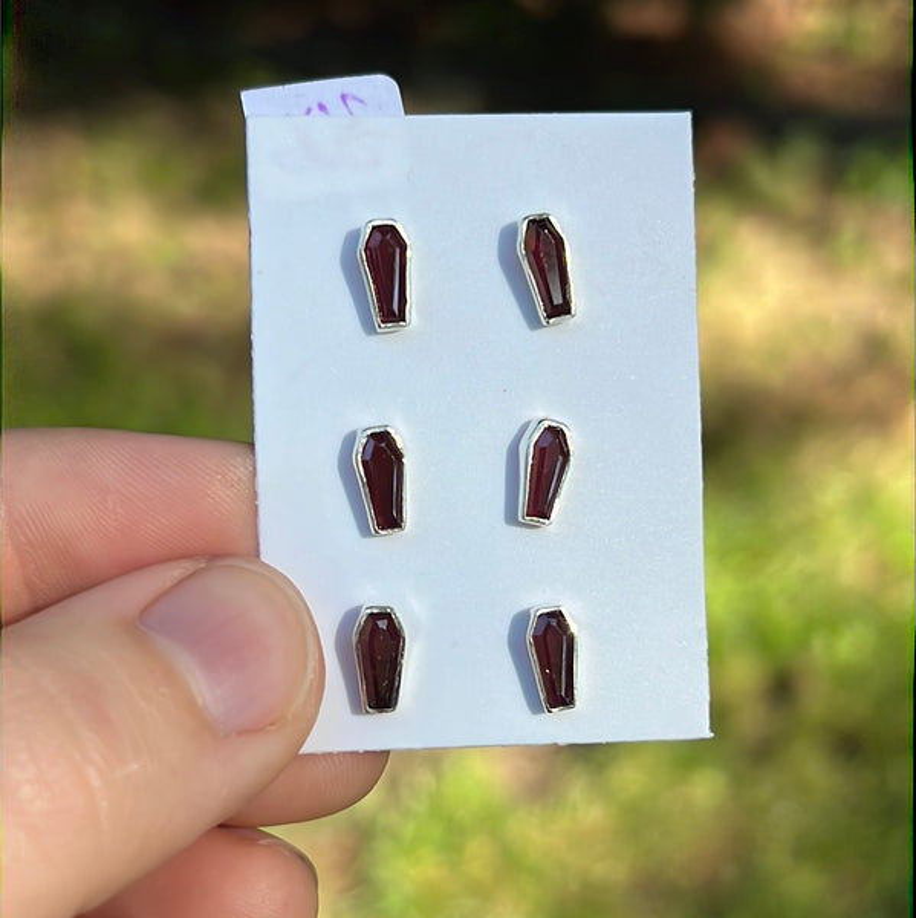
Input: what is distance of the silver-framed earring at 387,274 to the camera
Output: 16.1 cm
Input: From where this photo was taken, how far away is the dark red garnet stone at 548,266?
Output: 16.3 cm
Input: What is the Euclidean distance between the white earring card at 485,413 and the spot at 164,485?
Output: 3.7 cm
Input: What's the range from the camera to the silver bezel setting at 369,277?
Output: 16.1 cm
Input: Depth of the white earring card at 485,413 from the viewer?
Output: 16.5 cm
